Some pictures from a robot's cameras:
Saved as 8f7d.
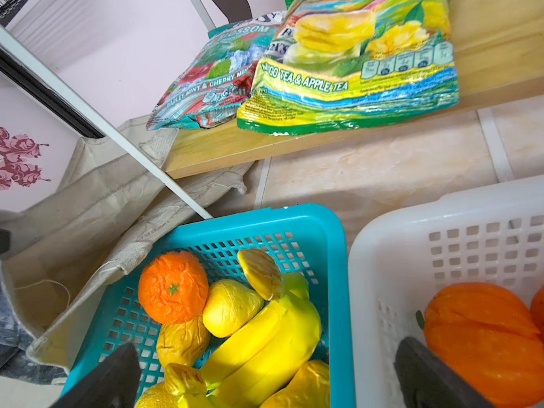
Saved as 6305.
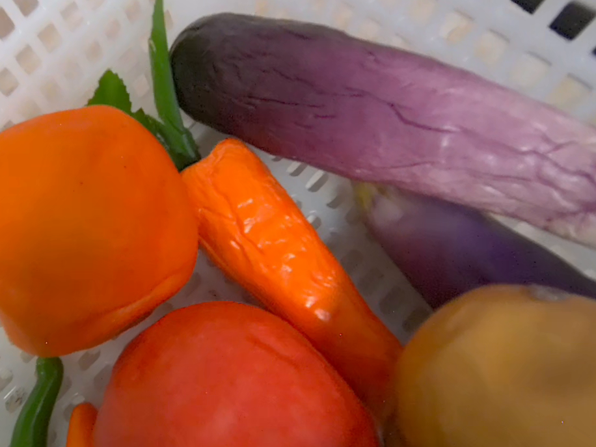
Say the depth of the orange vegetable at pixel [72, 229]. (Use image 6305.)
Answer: 0.100 m
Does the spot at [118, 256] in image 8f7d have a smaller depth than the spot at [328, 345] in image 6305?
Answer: no
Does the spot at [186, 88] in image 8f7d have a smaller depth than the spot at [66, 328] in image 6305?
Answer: no
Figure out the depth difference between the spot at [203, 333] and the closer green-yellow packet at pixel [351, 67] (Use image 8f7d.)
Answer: 0.139 m
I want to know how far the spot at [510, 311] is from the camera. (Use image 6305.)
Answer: 0.109 m
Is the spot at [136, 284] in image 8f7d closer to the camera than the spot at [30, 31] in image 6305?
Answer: no
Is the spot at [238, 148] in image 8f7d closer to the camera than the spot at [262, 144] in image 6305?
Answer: no
